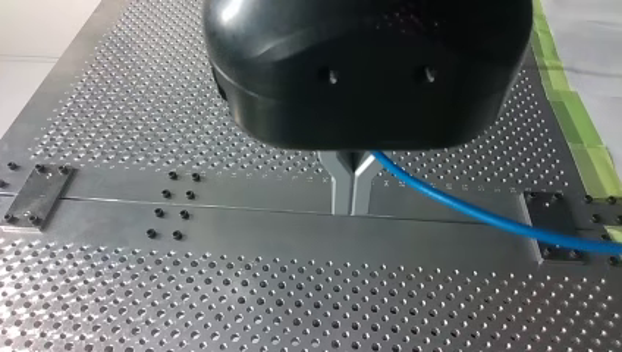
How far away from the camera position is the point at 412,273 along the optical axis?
0.49 m

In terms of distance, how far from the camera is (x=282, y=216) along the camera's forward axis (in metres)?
0.54

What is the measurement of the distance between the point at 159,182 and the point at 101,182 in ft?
0.24

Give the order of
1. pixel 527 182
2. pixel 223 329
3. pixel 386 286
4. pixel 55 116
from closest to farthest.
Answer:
pixel 223 329
pixel 386 286
pixel 527 182
pixel 55 116

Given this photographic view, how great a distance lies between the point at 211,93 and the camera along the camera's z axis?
68.8 centimetres

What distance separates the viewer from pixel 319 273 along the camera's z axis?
1.609ft

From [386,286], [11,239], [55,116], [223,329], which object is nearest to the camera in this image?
[223,329]

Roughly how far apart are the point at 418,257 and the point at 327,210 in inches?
4.76

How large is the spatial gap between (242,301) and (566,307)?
1.112ft

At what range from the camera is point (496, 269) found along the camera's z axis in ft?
1.63

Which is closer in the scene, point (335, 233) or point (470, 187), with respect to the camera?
point (335, 233)

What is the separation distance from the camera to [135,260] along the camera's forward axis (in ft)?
1.63

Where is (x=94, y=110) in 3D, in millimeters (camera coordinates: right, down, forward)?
(-325, -116, 657)

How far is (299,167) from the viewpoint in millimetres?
590

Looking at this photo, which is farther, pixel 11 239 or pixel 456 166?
pixel 456 166

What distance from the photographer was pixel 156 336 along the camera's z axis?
1.459 ft

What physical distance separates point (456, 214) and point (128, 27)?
65.4cm

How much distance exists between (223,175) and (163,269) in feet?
0.48

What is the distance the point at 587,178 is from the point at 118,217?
596mm

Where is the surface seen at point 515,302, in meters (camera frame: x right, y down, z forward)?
(0.210, 0.119, 0.470)

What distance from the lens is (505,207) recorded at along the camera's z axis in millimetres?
553

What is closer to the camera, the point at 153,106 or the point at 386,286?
the point at 386,286

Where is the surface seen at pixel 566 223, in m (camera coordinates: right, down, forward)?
(0.300, 0.040, 0.535)
